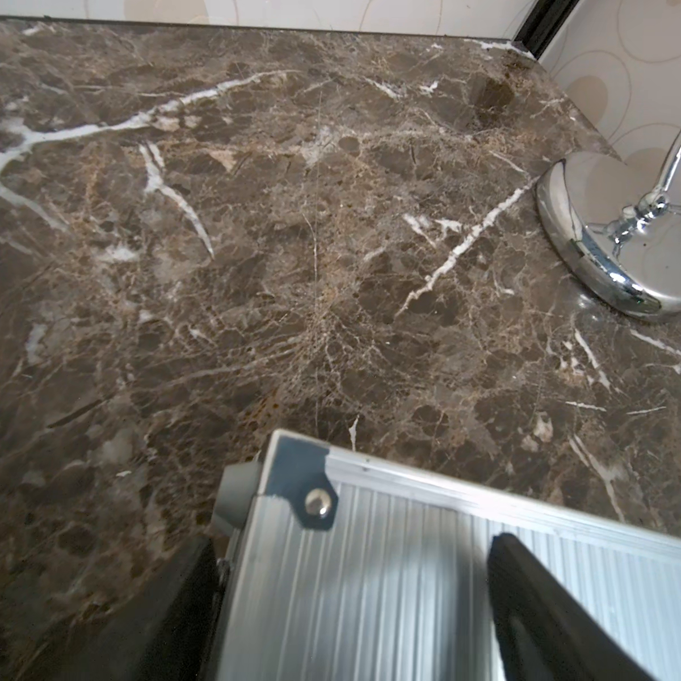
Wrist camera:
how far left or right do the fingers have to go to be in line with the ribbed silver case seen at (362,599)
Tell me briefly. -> Probably 0.3 cm to the right.
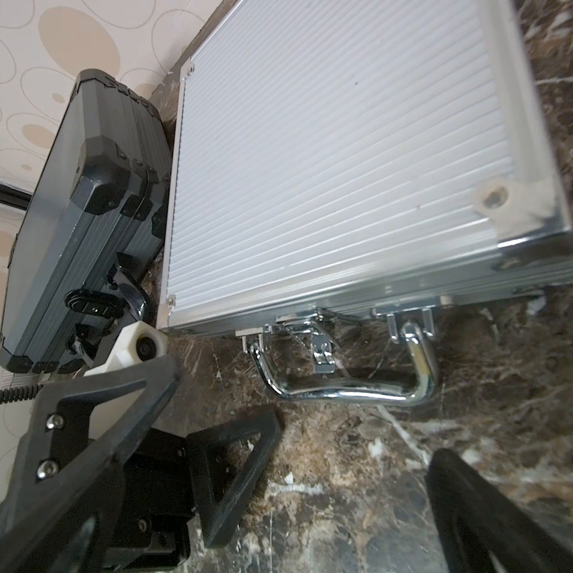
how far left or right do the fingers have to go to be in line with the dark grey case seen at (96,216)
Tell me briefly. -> Probably 16.9 cm to the left.
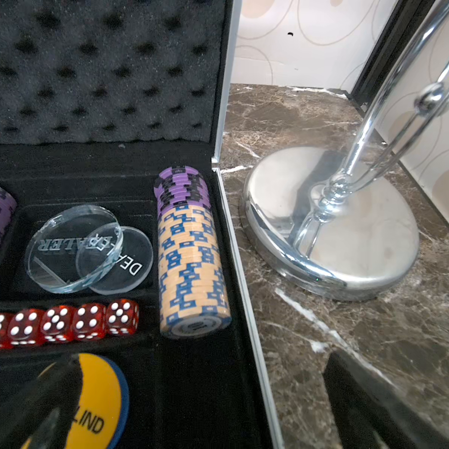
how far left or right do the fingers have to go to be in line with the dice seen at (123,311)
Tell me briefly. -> Probably 4.7 cm to the left.
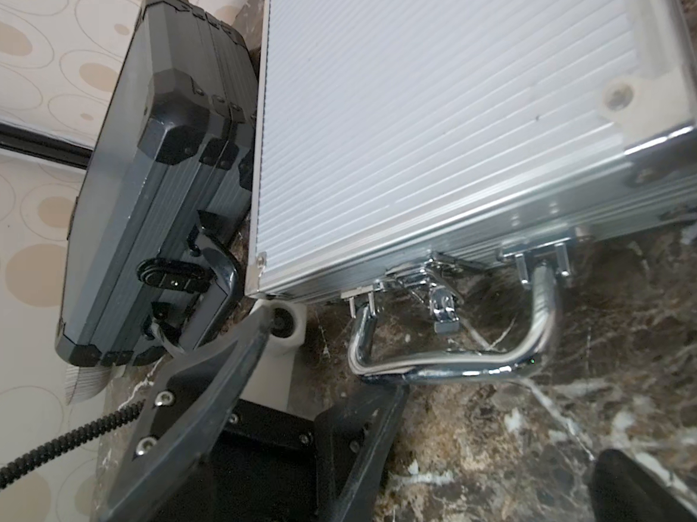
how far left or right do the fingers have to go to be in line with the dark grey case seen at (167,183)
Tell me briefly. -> Probably 18.7 cm to the left.
